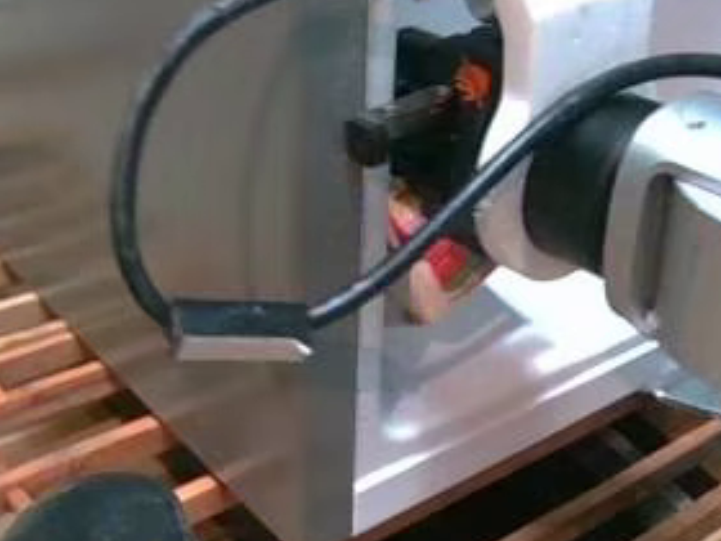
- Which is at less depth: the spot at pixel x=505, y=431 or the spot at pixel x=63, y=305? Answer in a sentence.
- Comparing how far the spot at pixel x=505, y=431 and the spot at pixel x=63, y=305 are from the camera, the nearer is the spot at pixel x=505, y=431.
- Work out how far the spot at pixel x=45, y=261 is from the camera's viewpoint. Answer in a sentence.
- The photo places the spot at pixel x=45, y=261 at a depth of 0.487 m.
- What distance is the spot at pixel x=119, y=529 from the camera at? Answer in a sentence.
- Measured from the camera, the spot at pixel x=119, y=529 is 0.083 m away.
